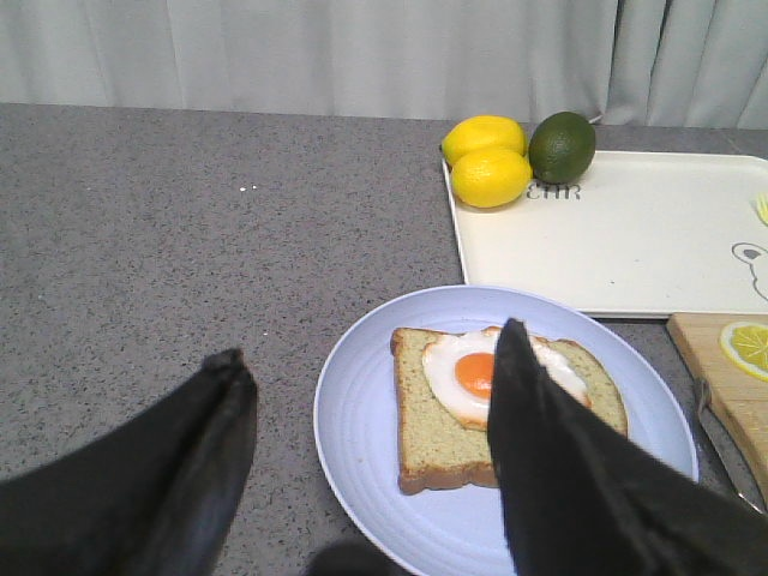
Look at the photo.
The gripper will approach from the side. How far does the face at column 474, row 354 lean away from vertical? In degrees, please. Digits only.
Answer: 75
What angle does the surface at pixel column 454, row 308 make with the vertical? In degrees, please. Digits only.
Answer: 49
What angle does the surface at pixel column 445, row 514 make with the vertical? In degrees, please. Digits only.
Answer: 86
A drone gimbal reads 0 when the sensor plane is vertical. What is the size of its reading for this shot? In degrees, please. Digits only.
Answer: 41
